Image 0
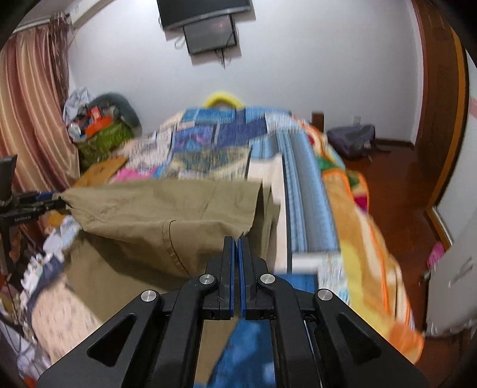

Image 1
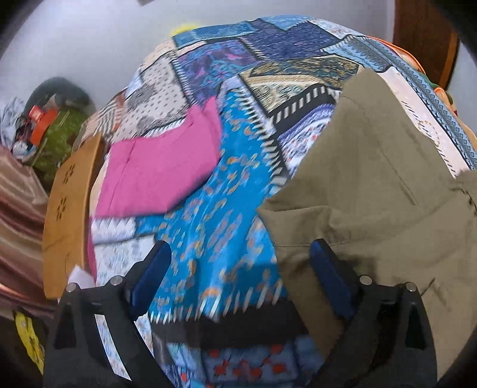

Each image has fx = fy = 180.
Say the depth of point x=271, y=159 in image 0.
45.5 cm
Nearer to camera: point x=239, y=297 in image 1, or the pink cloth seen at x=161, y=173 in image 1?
Point x=239, y=297 in image 1
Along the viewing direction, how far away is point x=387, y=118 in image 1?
9.9 cm
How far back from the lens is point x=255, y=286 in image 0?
7.6 cm
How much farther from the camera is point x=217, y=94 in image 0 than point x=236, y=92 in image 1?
117.7 cm
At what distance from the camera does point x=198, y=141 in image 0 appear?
68.5 cm
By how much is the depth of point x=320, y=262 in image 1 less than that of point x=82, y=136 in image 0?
113.7 cm
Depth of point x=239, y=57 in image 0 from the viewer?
116.9 cm
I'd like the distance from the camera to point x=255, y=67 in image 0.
120.9 cm
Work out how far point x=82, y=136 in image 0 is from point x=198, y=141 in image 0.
143.7 cm
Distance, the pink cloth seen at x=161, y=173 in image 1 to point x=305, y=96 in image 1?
22.4 cm
